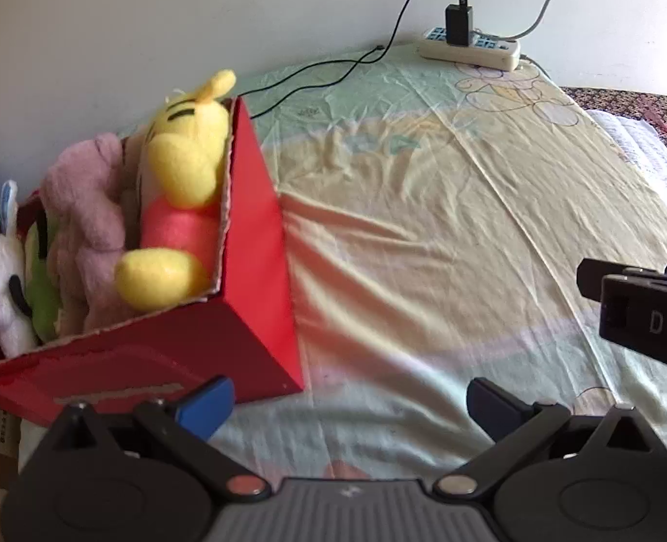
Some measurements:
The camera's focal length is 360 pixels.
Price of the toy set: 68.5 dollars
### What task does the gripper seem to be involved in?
It seems to be picking up stuffed toys from a container or putting them into it.

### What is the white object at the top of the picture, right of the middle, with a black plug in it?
It is a power strip.

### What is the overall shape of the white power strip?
It is a long rectangle with rounded corners.

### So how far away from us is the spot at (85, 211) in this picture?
About 17.3 cm

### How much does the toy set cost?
The toy set costs 68.5 dollars.

